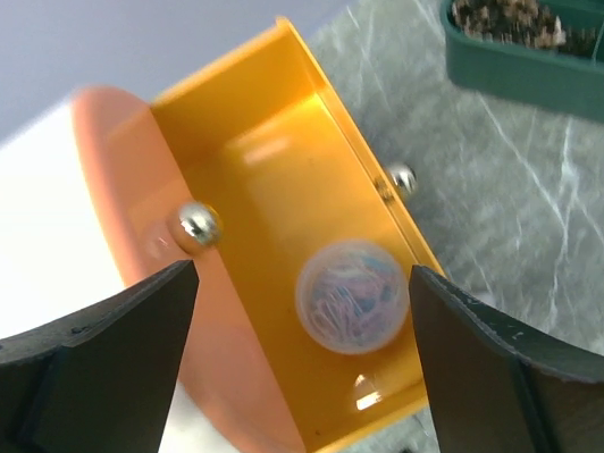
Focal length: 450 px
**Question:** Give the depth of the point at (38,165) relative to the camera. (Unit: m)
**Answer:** approximately 0.177 m

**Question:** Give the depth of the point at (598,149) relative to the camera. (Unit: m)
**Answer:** approximately 0.363 m

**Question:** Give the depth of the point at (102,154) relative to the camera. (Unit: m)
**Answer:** approximately 0.180 m

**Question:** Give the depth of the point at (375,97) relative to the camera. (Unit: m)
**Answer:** approximately 0.425 m

